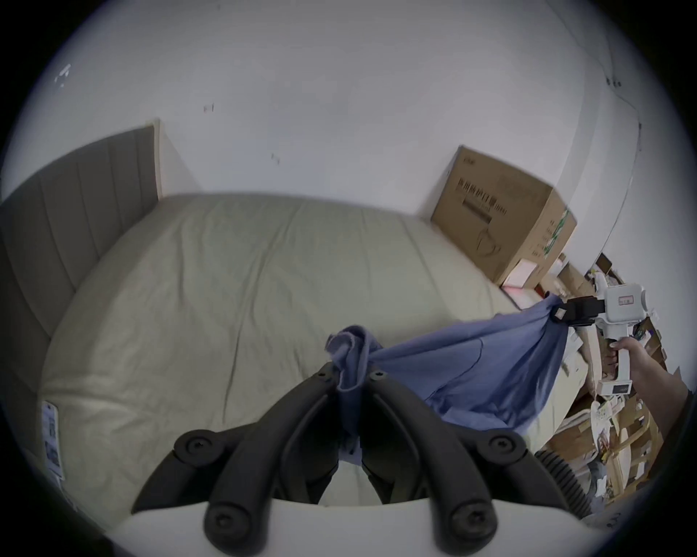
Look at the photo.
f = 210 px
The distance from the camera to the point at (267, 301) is 0.46 meters.
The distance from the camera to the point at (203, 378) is 0.27 meters.
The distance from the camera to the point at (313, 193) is 0.93 meters.
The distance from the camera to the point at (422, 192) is 1.03 meters.
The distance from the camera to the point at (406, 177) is 0.97 meters.
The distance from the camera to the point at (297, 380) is 0.33 meters.
